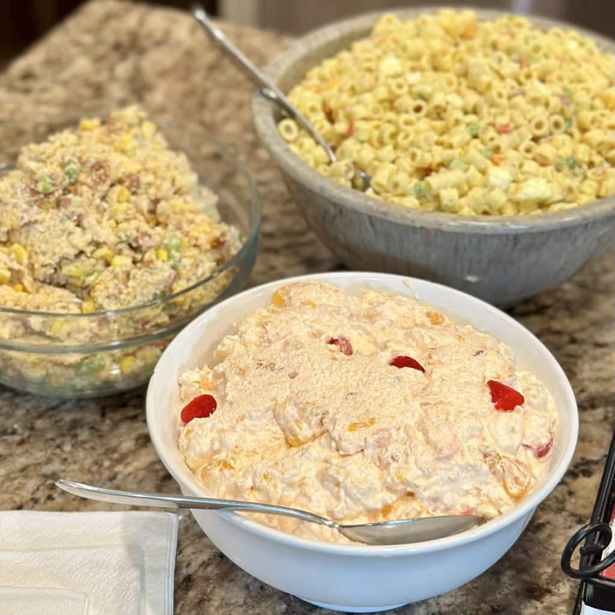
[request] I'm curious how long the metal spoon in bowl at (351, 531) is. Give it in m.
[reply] about 0.214 meters
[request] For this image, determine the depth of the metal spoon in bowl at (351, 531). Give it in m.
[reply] about 0.625 meters
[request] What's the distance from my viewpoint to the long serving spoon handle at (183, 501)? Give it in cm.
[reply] about 62.9 centimeters
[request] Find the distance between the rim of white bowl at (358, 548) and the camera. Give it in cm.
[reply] about 60.7 centimeters
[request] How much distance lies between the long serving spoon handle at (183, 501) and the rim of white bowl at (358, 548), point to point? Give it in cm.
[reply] about 9.2 centimeters
